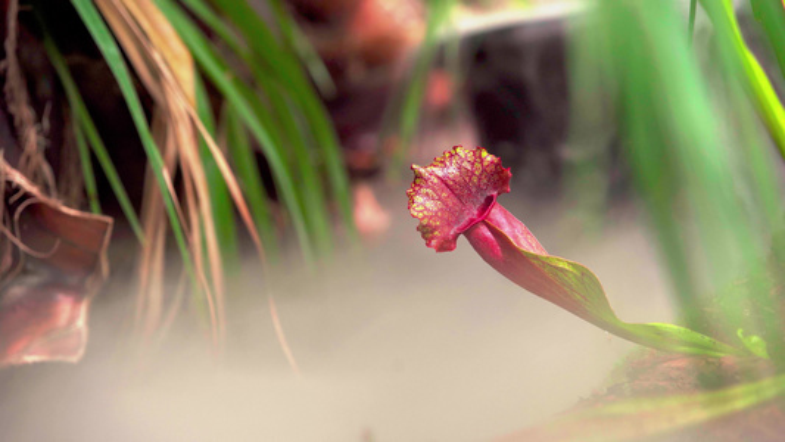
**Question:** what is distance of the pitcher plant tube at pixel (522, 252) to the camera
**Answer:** 25.0 centimetres

